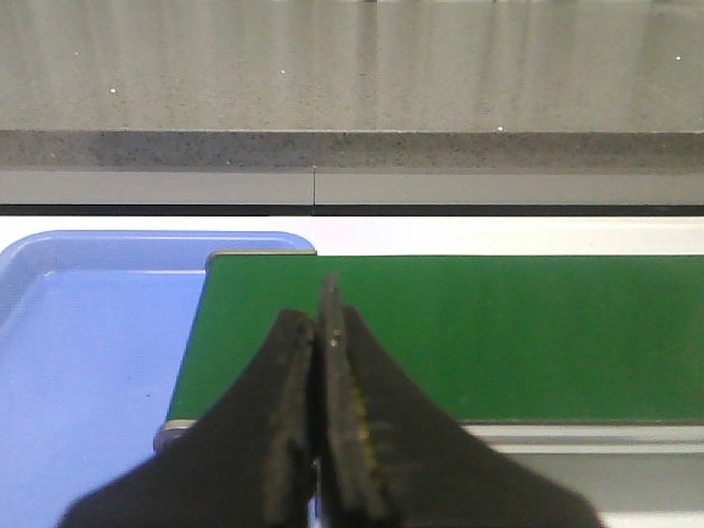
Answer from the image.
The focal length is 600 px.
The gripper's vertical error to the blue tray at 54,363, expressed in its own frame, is 17.6 cm down.
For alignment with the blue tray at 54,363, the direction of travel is left.
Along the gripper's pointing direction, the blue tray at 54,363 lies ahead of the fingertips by 26.5 cm.
